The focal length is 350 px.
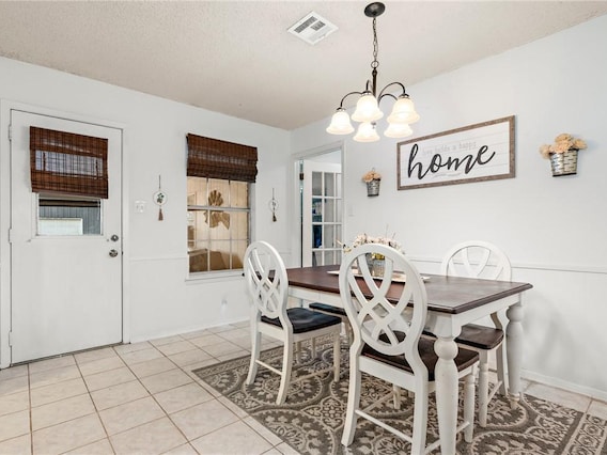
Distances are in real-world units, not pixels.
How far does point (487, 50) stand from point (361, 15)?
1.13 meters

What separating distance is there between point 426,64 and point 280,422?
9.30ft

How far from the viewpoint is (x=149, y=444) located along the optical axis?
66.8 inches

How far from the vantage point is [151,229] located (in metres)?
3.37

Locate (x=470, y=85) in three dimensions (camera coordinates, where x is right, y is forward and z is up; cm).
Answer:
(135, 287, 115)

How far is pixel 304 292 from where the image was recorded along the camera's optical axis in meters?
2.12

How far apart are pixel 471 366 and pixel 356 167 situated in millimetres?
2435

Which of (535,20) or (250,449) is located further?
(535,20)

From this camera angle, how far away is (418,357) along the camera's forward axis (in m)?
1.52

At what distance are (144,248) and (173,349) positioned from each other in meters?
1.01

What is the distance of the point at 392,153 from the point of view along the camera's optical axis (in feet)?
11.2

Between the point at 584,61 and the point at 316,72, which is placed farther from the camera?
the point at 316,72

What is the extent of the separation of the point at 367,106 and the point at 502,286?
4.17 feet

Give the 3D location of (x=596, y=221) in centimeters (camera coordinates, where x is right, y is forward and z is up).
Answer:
(187, 229, 4)

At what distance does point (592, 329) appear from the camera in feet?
7.60

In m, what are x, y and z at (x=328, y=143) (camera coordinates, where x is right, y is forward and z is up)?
(0.29, 4.11, 0.99)

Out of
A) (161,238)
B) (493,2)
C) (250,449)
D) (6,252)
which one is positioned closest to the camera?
(250,449)

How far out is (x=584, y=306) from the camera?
7.70 feet

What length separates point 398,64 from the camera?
2.86 meters

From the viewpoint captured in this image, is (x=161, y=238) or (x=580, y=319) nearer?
(x=580, y=319)

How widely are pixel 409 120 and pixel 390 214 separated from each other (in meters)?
1.51

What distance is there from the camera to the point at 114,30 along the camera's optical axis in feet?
7.51

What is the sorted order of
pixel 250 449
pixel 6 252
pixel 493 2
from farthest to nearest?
pixel 6 252
pixel 493 2
pixel 250 449
